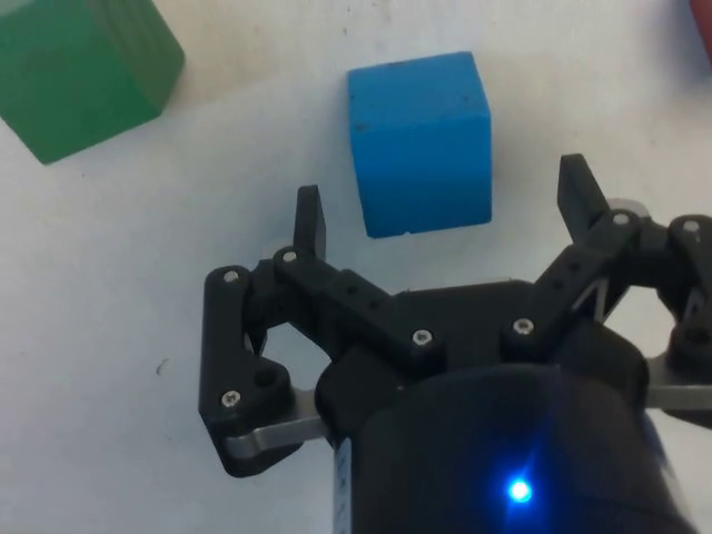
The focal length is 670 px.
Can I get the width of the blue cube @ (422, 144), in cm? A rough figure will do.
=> 5
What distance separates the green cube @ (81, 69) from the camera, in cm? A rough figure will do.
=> 22
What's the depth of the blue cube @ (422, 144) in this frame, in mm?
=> 238
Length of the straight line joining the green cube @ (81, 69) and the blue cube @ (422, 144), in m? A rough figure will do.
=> 0.11
